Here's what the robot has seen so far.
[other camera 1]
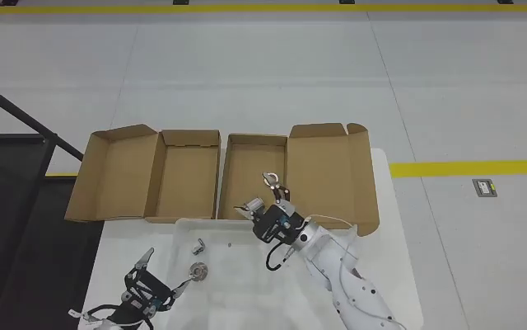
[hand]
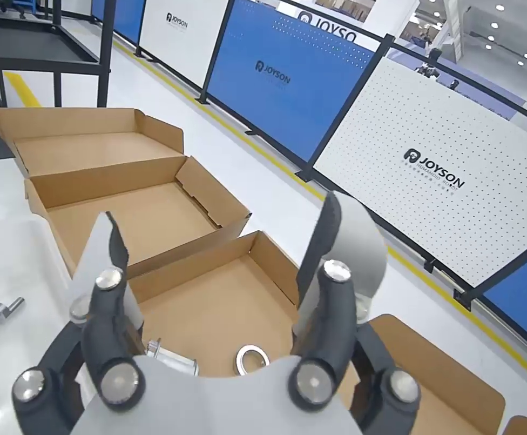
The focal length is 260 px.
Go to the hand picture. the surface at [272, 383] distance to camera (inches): 2.6
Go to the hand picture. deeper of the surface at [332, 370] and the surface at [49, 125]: surface at [49, 125]
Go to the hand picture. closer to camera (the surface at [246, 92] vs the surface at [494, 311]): surface at [494, 311]
